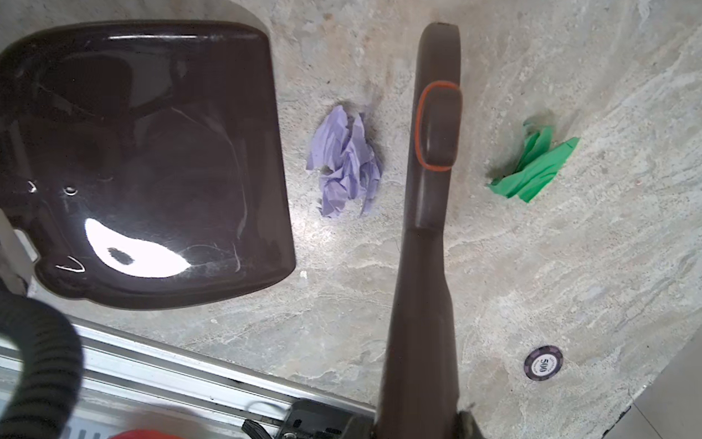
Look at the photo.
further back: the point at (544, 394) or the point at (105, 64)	The point at (544, 394).
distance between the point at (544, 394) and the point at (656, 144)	0.25 metres.
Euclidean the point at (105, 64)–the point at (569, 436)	0.52 metres.
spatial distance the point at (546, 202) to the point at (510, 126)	0.07 metres.
